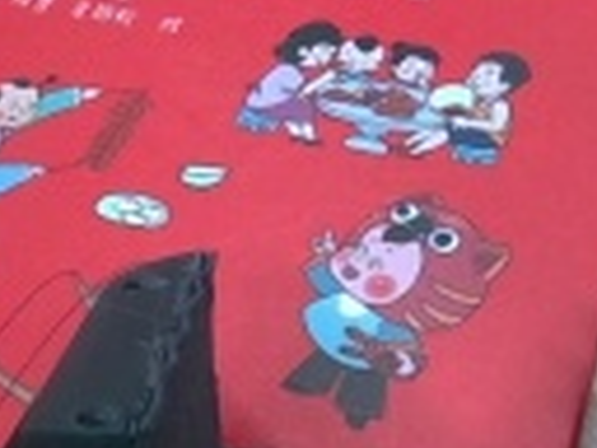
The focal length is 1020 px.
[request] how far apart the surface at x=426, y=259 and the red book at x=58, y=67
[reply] 63 mm.
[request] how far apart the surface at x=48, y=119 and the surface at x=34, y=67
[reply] 11 mm.
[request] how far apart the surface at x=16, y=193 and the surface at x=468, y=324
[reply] 62 mm.
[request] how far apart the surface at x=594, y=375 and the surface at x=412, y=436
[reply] 20 mm.
